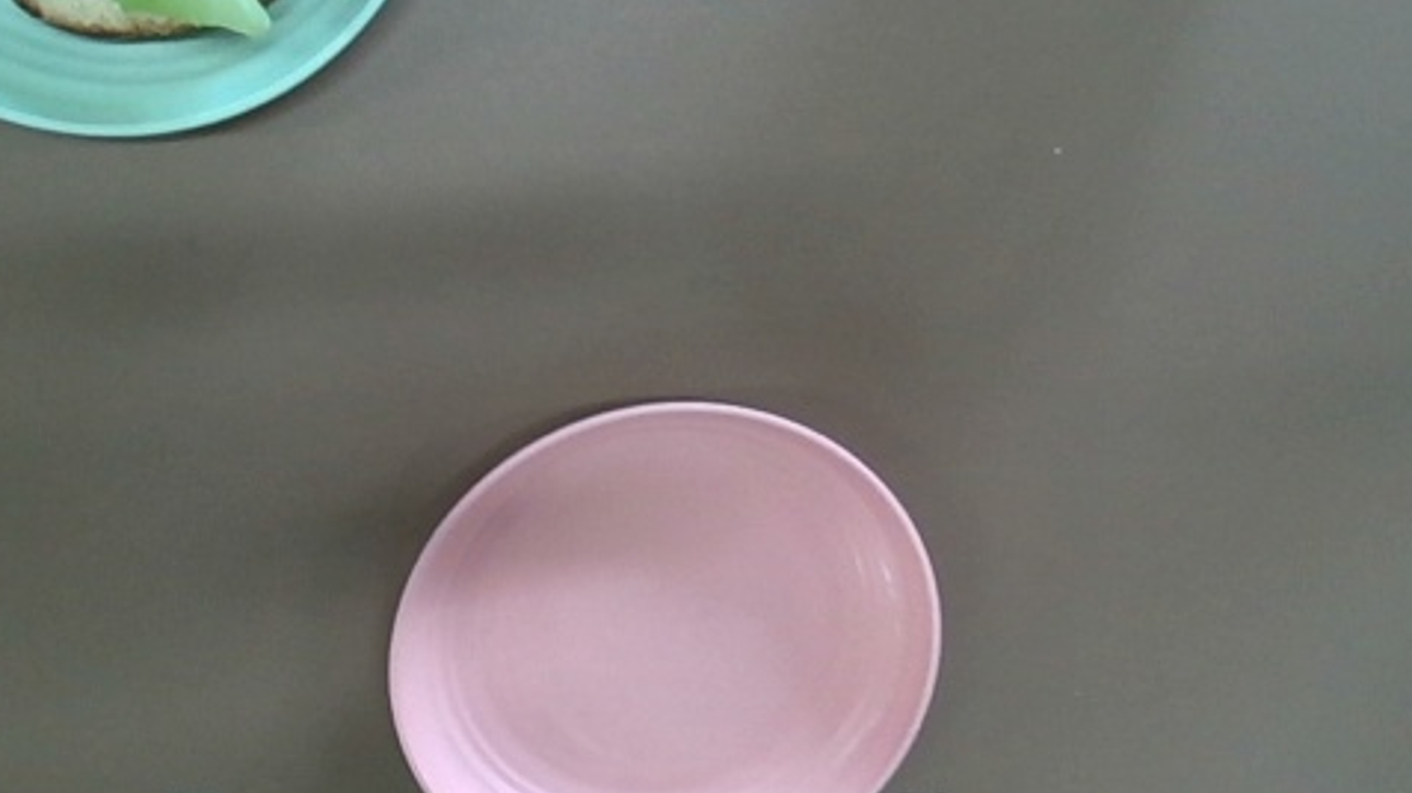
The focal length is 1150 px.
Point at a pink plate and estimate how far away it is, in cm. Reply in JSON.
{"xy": [667, 655], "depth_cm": 43.2}
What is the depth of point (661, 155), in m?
0.381
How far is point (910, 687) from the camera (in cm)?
42.9
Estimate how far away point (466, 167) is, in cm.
37.3
